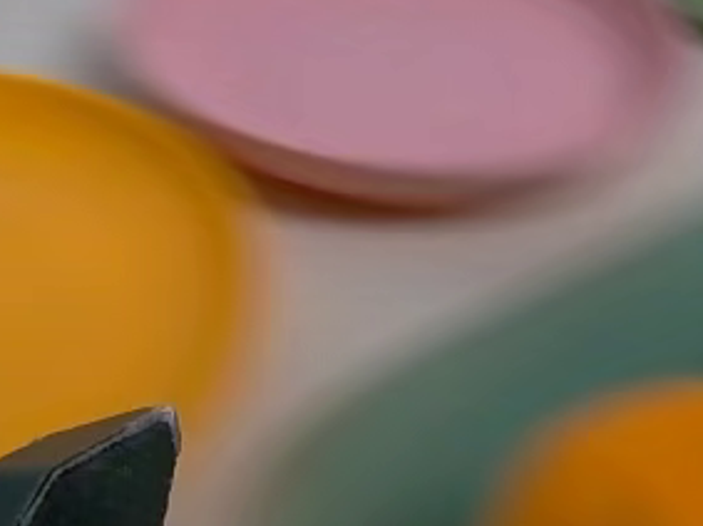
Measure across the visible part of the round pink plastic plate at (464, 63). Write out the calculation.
Real size ≈ 18.4 cm
Edge pixels: (119, 14), (675, 94)
Size in the image = √((675 - 119)² + (94 - 14)²) = 562 px
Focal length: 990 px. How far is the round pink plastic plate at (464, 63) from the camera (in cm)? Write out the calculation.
Distance = focal length × real size / size in the image = 990 × 18.4 / 562 = 32.4 cm
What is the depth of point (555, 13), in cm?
37.6
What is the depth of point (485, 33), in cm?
36.2
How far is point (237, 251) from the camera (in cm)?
24.9
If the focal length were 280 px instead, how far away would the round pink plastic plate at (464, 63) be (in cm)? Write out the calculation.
Distance = focal length × real size / size in the image = 280 × 18.4 / 562 = 9.2 cm
